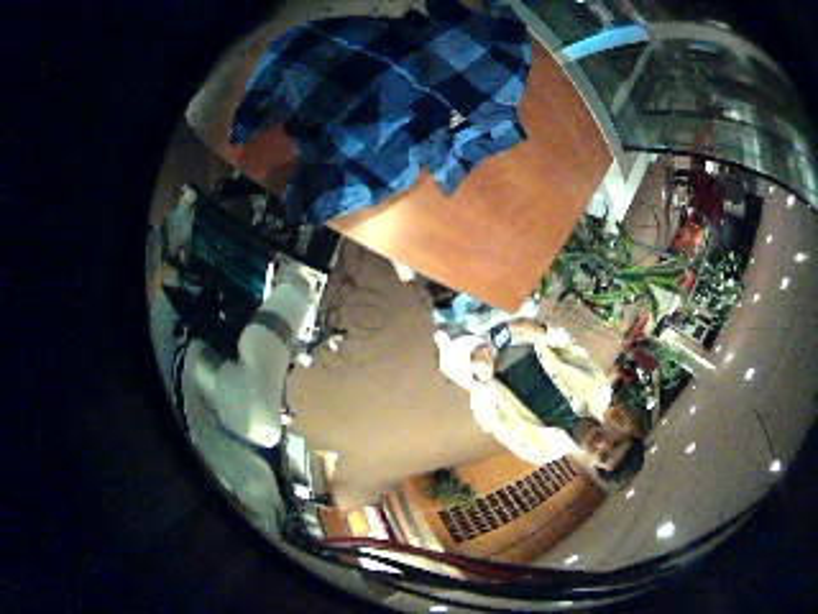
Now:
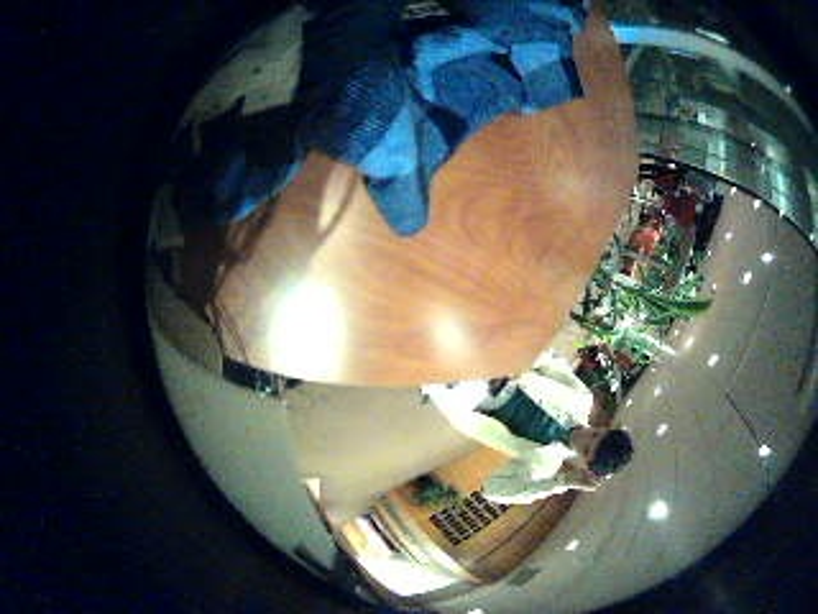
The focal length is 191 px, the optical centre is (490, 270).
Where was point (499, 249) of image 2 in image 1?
[465, 202]
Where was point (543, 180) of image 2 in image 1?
[487, 169]
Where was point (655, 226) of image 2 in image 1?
[696, 230]
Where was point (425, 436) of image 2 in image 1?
[449, 425]
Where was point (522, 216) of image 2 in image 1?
[476, 187]
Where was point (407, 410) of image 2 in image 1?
[435, 392]
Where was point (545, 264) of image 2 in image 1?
[502, 218]
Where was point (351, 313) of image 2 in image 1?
[399, 219]
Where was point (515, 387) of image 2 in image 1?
[521, 356]
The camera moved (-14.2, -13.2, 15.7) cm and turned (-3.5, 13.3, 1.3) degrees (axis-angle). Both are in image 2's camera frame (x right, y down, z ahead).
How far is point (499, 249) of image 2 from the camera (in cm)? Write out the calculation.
Match in image 1: (465, 202)
Lens distortion: small
Corrected for the turn = (465, 202) rotated by (3.5, -13.3, -1.3) degrees = (414, 185)
Parallax in x = 414 - 499 = -85 px
Pixels from centre = 414 - 490 = -76 px
Depth = (focal length * move right - pixels from centre * move ahead) / parallax = (191 * (-14.2) - (-76) * 15.7) / (-85) = (-2712.2 - (-1193.2)) / (-85) = -1519 / (-85) = 17.9 cm
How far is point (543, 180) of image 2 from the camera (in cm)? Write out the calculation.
Match in image 1: (487, 169)
Lens distortion: small
Corrected for the turn = (487, 169) rotated by (3.5, -13.3, -1.3) degrees = (438, 150)
Parallax in x = 438 - 543 = -105 px
Pixels from centre = 438 - 490 = -52 px
Depth = (focal length * move right - pixels from centre * move ahead) / parallax = (191 * (-14.2) - (-52) * 15.7) / (-105) = (-2712.2 - (-816.4)) / (-105) = -1895.8 / (-105) = 18.1 cm
